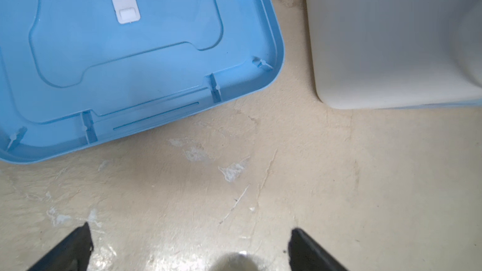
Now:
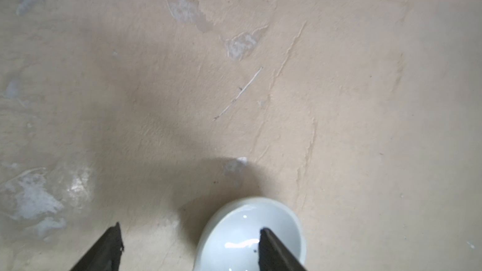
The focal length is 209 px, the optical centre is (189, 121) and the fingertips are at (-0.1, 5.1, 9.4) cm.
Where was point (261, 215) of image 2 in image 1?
out of view
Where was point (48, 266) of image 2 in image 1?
out of view
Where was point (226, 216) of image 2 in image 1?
out of view
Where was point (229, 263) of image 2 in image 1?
out of view
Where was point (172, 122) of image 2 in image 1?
[190, 228]
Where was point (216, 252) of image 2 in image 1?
out of view
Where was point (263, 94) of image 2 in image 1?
[253, 202]
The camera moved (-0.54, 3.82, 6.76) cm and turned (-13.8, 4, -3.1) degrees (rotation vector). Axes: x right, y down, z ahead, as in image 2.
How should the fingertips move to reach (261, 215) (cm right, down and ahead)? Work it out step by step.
Match in image 1: out of view, so can't triangulate
Depth: about 11.7 cm
Right of the camera: about 4.1 cm
Down from the camera: about 4.9 cm
Offset = (right, down, depth) - fingertips = (4.1, 4.9, 11.7) - (-0.1, 5.1, 9.4) = (4.2, -0.2, 2.3) cm
Would the fingertips close on that exact spot? no
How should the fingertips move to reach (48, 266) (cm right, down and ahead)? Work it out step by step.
Match in image 1: out of view, so can't triangulate
Depth: about 11.1 cm
Right of the camera: about -7.5 cm
Down from the camera: about 7.2 cm
Offset = (right, down, depth) - fingertips = (-7.5, 7.2, 11.1) - (-0.1, 5.1, 9.4) = (-7.4, 2.1, 1.7) cm
Would the fingertips close on that exact spot? no
